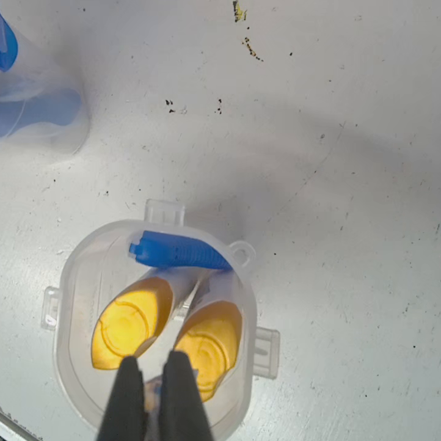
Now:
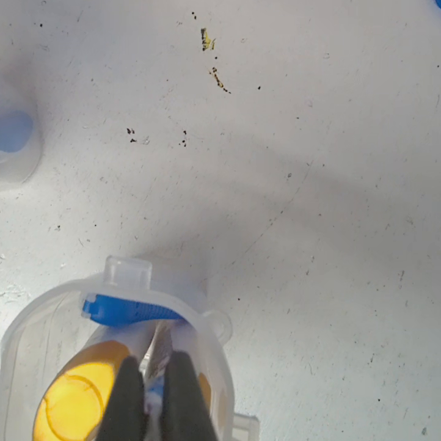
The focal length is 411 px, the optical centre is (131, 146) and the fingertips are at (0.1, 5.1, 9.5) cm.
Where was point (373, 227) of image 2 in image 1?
[408, 183]
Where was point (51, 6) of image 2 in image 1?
out of view
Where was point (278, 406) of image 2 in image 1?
[314, 352]
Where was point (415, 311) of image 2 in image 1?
out of view
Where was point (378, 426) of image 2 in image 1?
[413, 371]
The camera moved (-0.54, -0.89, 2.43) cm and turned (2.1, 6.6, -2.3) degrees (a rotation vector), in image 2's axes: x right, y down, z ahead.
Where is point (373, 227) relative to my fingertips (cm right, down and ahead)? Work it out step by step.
In image 1: (408, 183)
Lens distortion: small
Without the rotation = (408, 183) rotated by (-2.1, -6.6, 2.3) degrees = (343, 205)
Shift in x = 343 - 373 = -30 px
Pixels from centre = 343 - 131 = 212 px
Depth = (focal length * move right - pixels from centre * move ahead) / shift = (411 * (-0.54) - 212 * 2.43) / (-30) = (-221.94 - 515.16) / (-30) = -737.1 / (-30) = 24.6 cm
Right of the camera: about 14.4 cm
Down from the camera: about 4.5 cm
Offset = (right, down, depth) - fingertips = (14.4, 4.5, 24.6) - (0.1, 5.1, 9.5) = (14.3, -0.6, 15.1) cm
Would the fingertips close on that exact spot? no
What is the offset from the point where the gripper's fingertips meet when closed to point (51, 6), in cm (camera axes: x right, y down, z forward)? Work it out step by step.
In image 1: out of view, so can't triangulate
Depth by eye: about 29.7 cm
Right of the camera: about -5.8 cm
Down from the camera: about -9.5 cm
Offset = (right, down, depth) - fingertips = (-5.8, -9.5, 29.7) - (0.1, 5.1, 9.5) = (-5.9, -14.6, 20.2) cm
Would the fingertips close on that exact spot? no
